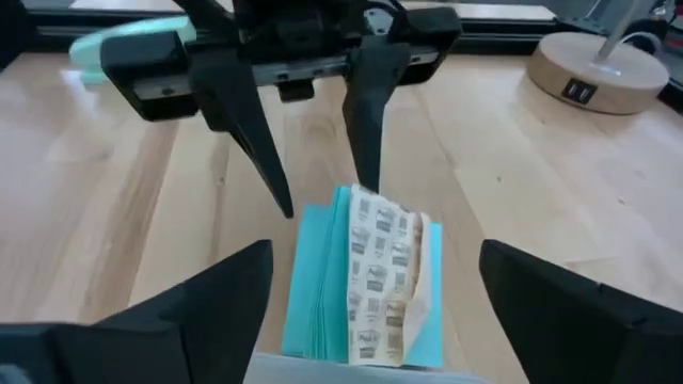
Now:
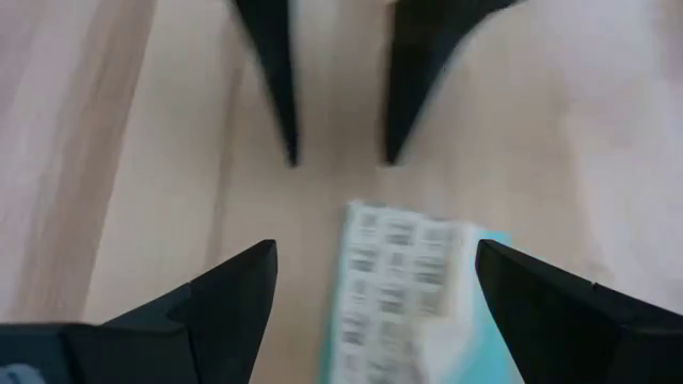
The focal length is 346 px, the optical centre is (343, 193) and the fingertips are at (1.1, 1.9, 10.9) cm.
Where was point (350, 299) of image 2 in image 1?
[351, 279]
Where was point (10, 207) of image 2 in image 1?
[75, 276]
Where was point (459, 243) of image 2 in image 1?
[420, 231]
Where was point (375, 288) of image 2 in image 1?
[366, 270]
